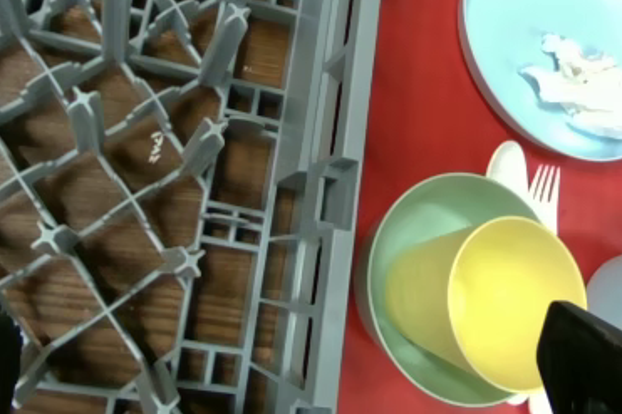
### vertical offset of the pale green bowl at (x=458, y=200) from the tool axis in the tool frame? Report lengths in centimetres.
down: 9.7

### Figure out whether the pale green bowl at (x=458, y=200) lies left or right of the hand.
right

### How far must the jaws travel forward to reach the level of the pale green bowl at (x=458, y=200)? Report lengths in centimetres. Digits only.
19.3

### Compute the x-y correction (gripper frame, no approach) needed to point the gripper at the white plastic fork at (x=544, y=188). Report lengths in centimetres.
right: 17.6 / down: 11.7

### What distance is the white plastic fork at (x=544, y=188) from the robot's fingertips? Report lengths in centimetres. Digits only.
31.9

